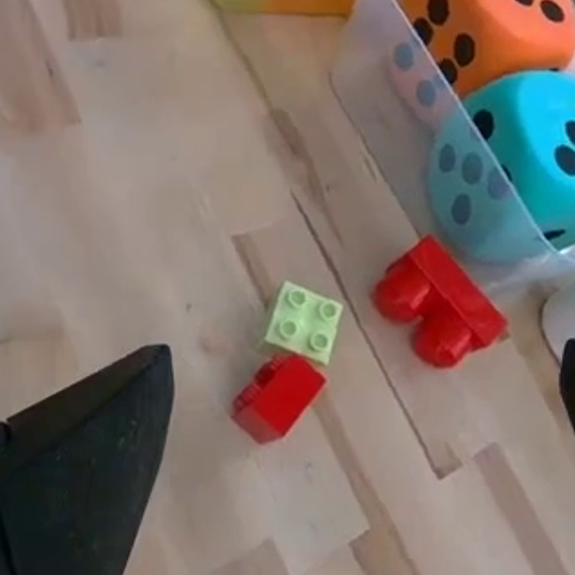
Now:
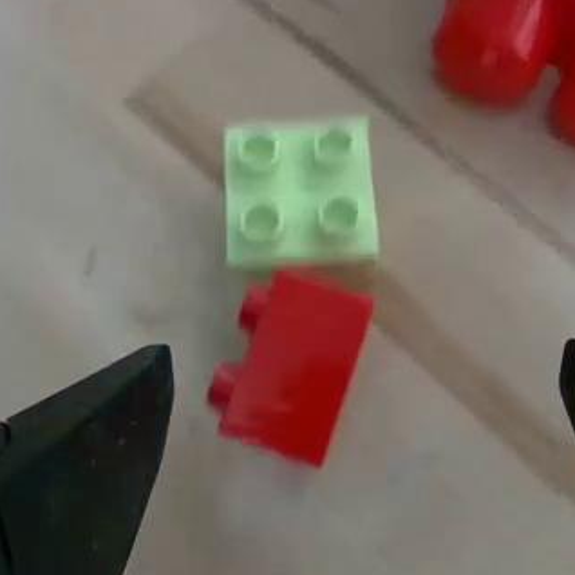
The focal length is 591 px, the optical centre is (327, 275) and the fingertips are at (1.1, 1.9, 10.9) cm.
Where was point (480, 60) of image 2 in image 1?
[394, 301]
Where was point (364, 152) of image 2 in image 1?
[337, 319]
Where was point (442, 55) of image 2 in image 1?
[379, 291]
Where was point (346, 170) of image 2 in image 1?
[328, 323]
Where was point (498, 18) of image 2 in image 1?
[408, 288]
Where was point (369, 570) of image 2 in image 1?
[266, 506]
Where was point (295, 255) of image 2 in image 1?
[295, 350]
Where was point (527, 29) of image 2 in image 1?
[418, 298]
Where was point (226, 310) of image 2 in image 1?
[245, 361]
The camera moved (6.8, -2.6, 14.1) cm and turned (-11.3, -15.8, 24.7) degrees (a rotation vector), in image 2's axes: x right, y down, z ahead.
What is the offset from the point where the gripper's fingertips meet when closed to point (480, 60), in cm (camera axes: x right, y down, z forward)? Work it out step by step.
In image 1: (394, 301)
Lens distortion: small
With the camera's turn undone = (394, 301) rotated by (11.3, 15.8, -24.7) degrees = (546, 114)
Disparity in x = 546 - 480 = 66 px
Pixels from centre = 546 - 327 = 219 px
Depth = (focal length * move right - pixels from centre * move ahead) / disparity = (591 * 6.8 - 219 * 14.1) / 66 = (4018.8 - 3087.9) / 66 = 930.9 / 66 = 14.1 cm
Right of the camera = (x - centre x) * depth / focal length = (480 - 327) * 14.1 / 591 = 3.7 cm
Down from the camera = (y - centre y) * depth / focal length = (60 - 275) * 14.1 / 591 = -5.1 cm
Offset = (right, down, depth) - fingertips = (3.7, -5.1, 14.1) - (1.1, 1.9, 10.9) = (2.6, -7.0, 3.2) cm
Between the fingers? no
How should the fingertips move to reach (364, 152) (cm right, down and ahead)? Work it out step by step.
In image 1: (337, 319)
Lens distortion: small
With the camera's turn undone = (337, 319) rotated by (11.3, 15.8, -24.7) degrees = (494, 159)
Disparity in x = 494 - 364 = 130 px
Pixels from centre = 494 - 327 = 167 px
Depth = (focal length * move right - pixels from centre * move ahead) / disparity = (591 * 6.8 - 167 * 14.1) / 130 = (4018.8 - 2354.7) / 130 = 1664.1 / 130 = 12.8 cm
Right of the camera = (x - centre x) * depth / focal length = (364 - 327) * 12.8 / 591 = 0.8 cm
Down from the camera = (y - centre y) * depth / focal length = (152 - 275) * 12.8 / 591 = -2.7 cm
Offset = (right, down, depth) - fingertips = (0.8, -2.7, 12.8) - (1.1, 1.9, 10.9) = (-0.3, -4.6, 1.9) cm
Between the fingers? no
